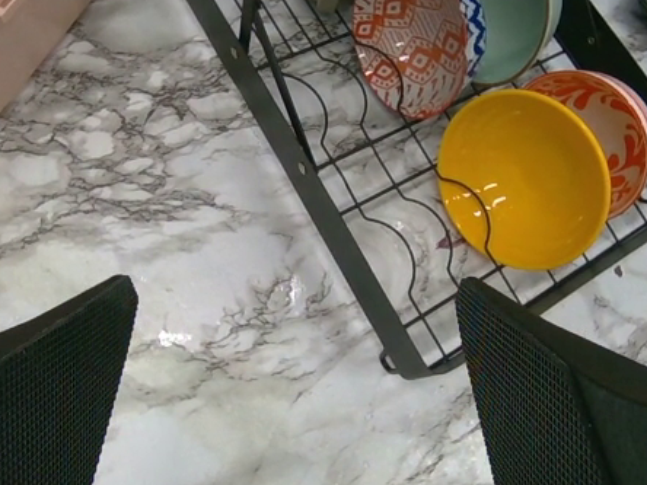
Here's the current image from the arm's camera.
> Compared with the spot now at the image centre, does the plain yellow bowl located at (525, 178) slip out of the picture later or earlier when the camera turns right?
Later.
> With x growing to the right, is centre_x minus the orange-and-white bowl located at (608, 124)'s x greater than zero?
No.
